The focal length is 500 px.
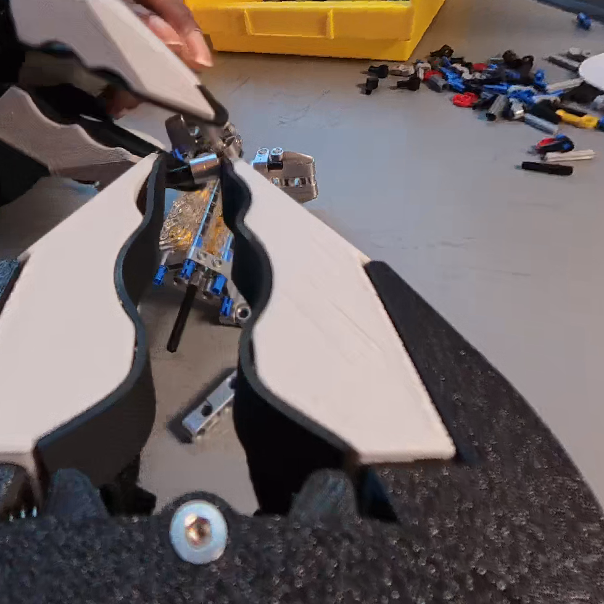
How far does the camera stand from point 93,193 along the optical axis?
1.064 ft

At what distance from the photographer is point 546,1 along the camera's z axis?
44.9 cm

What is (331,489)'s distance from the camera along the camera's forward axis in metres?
0.066

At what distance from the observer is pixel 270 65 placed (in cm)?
42.3

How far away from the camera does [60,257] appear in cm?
8.8

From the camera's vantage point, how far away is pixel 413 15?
0.352 m
